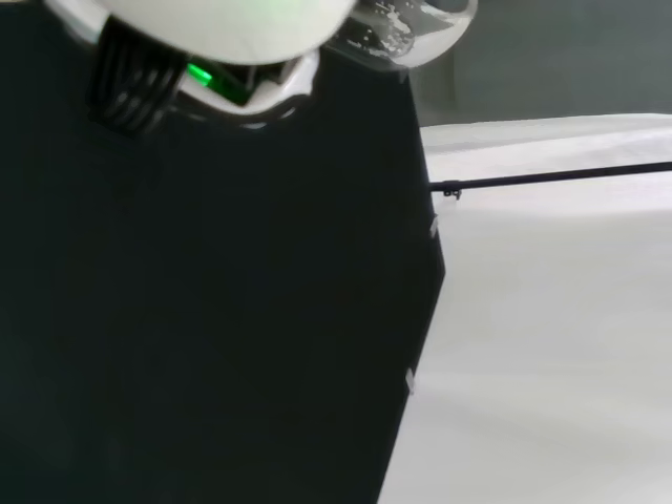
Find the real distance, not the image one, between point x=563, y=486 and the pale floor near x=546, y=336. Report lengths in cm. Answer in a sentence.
The distance of point x=563, y=486 from the pale floor near x=546, y=336 is about 23.6 centimeters.
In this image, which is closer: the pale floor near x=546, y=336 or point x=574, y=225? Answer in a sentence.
Checking the pale floor near x=546, y=336 against point x=574, y=225, the one with less depth is the pale floor near x=546, y=336.
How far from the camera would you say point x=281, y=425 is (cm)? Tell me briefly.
Measured from the camera, point x=281, y=425 is 60.5 centimeters away.
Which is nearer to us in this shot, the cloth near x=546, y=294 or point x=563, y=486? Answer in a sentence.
Comparing how far the cloth near x=546, y=294 and point x=563, y=486 are from the camera, the nearer is point x=563, y=486.
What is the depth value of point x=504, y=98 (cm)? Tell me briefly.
The camera depth at point x=504, y=98 is 104.5 centimeters.
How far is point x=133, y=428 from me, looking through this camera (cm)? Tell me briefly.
The range from the camera to point x=133, y=428 is 42.1 centimeters.
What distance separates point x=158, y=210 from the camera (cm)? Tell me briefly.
Along the camera's viewing axis, point x=158, y=210 is 43.8 centimeters out.
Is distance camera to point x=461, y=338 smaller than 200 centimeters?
yes
